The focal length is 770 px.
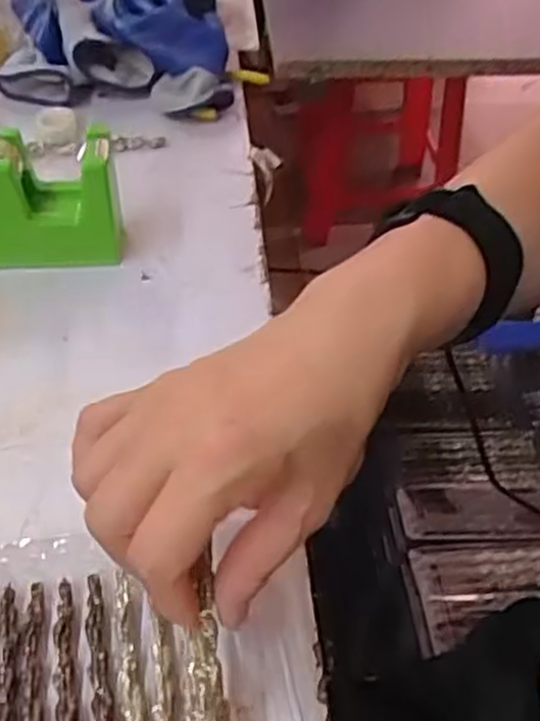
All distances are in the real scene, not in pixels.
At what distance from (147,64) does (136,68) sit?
13 millimetres

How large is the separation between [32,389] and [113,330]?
0.065m

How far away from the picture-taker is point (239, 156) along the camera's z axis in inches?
25.11

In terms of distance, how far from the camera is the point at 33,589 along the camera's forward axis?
0.329 m

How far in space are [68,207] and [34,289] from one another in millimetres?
61

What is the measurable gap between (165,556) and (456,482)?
0.622m

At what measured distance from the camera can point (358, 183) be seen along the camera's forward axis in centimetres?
209.0

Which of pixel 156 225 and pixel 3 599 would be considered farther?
pixel 156 225

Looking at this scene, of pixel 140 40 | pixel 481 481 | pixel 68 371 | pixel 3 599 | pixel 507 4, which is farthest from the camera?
pixel 507 4

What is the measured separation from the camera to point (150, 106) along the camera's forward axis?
685 millimetres

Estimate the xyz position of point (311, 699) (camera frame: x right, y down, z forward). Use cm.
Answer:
(1.7, 13.9, 30.7)

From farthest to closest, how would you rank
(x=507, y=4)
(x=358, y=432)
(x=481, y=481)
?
(x=507, y=4) > (x=481, y=481) > (x=358, y=432)

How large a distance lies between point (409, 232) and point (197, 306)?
7.12 inches

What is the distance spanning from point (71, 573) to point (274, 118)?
5.509 feet

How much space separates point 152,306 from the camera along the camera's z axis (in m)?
0.487

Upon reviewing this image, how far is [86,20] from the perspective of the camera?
723 millimetres

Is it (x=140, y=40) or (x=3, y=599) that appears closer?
(x=3, y=599)

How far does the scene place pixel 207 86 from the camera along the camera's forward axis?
66.3 cm

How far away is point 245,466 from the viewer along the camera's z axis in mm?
257

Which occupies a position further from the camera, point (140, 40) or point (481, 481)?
point (481, 481)

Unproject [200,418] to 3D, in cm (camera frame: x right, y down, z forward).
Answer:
(-2.5, 2.1, 26.6)

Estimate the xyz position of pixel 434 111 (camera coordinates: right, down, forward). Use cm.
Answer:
(40.9, -62.6, 211.0)

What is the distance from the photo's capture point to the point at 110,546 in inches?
10.63
